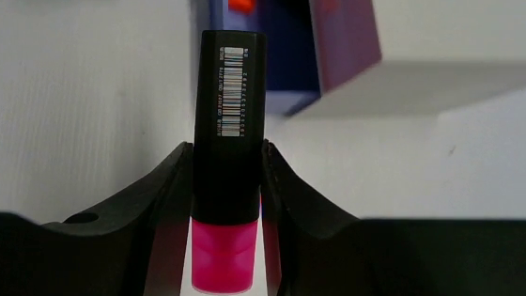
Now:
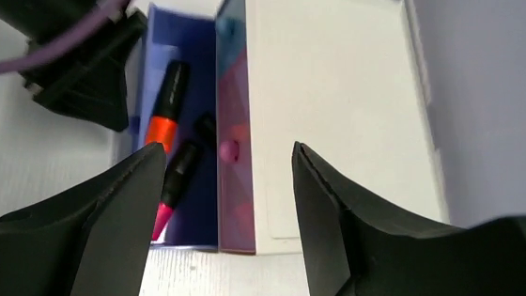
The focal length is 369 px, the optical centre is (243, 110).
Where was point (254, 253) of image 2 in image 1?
[377, 60]
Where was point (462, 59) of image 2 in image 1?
out of view
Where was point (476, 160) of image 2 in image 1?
out of view
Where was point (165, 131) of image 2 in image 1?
out of view
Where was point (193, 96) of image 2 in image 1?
out of view
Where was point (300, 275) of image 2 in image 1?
[406, 144]
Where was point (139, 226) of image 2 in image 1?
on the gripper
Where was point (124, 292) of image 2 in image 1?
on the gripper
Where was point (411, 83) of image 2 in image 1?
out of view
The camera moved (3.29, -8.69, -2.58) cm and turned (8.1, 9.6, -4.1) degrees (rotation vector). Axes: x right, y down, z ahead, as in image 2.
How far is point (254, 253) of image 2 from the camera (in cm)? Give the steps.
Match in image 1: (377, 60)
Lens distortion: small
Corrected for the turn = (377, 60) rotated by (-8.1, -9.6, 4.1) degrees = (311, 121)
Disparity in y = 121 − 253 = -132 px
Pixels from centre = 121 − 110 = 11 px
Depth = (focal length × move down − pixels from centre × move ahead) / disparity = (369 × (-8.69) − 11 × (-2.58)) / (-132) = (-3206.61 − (-28.38)) / (-132) = -3178.23 / (-132) = 24.1 cm
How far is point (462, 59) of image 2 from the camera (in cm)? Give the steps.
Match in image 1: out of view, so can't triangulate
Depth ≈ 54.7 cm
